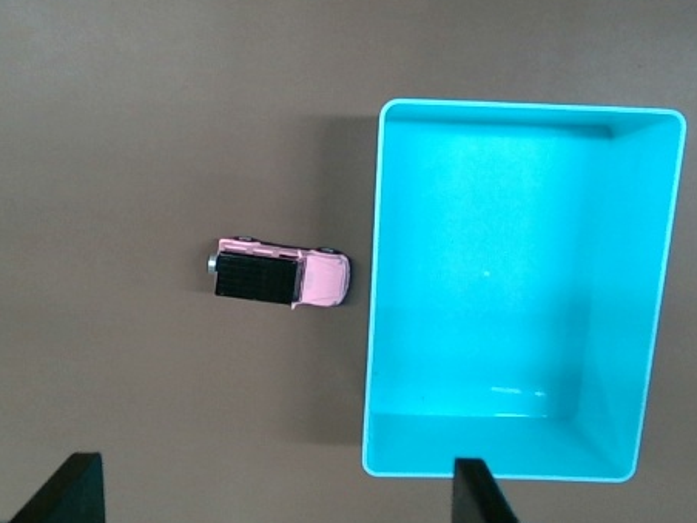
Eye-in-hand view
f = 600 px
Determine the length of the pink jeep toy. 128 mm
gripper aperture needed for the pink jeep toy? 52 mm
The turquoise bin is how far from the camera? 572 mm
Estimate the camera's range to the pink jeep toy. 534 mm
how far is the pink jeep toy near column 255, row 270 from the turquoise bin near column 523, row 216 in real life 261 mm
